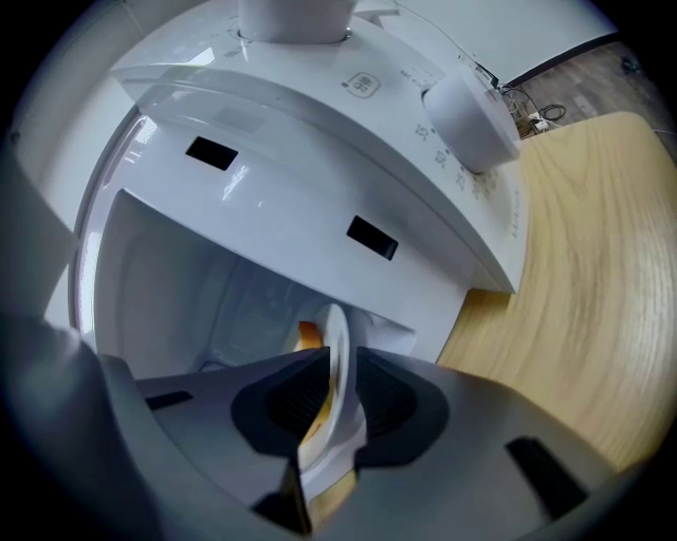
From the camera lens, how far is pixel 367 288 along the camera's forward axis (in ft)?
0.227

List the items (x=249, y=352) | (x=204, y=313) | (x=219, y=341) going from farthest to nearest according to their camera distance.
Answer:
(x=249, y=352), (x=219, y=341), (x=204, y=313)

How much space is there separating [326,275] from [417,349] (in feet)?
0.241

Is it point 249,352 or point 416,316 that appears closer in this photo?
point 416,316

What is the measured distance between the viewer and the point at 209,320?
0.820 ft

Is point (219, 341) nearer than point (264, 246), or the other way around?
point (264, 246)

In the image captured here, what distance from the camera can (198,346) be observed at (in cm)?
23.4

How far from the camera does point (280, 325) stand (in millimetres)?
331

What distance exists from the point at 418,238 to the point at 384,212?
0.022m

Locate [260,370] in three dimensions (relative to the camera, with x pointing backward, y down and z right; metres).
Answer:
(-0.063, 0.046, -0.037)

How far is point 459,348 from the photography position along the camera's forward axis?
9.8 centimetres

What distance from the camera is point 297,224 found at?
0.058 m

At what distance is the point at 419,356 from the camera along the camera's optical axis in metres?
0.088

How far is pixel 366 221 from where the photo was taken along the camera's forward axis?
6.5cm

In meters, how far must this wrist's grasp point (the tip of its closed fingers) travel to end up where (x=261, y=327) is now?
0.272

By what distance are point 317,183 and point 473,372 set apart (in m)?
0.147

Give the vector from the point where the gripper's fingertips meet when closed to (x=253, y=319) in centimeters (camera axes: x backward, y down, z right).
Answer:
(-19.7, 5.0, -17.5)

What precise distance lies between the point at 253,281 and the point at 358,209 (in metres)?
0.291

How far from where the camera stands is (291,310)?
332 mm

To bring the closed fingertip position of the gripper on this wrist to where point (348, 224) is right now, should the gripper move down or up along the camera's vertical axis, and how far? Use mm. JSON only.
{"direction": "up", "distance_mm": 72}

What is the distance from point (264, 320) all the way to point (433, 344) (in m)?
0.320

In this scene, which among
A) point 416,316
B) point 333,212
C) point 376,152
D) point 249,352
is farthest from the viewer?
point 249,352

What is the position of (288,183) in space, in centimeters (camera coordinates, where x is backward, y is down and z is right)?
(-5.4, -3.3, -2.0)

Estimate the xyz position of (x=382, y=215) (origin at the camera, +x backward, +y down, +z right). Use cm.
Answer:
(-6.6, -2.4, 1.8)

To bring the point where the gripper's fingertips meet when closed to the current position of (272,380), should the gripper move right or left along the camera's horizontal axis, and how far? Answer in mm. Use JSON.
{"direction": "left", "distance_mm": 21}

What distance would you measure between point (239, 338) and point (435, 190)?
394mm

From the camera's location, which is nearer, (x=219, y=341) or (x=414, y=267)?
(x=414, y=267)
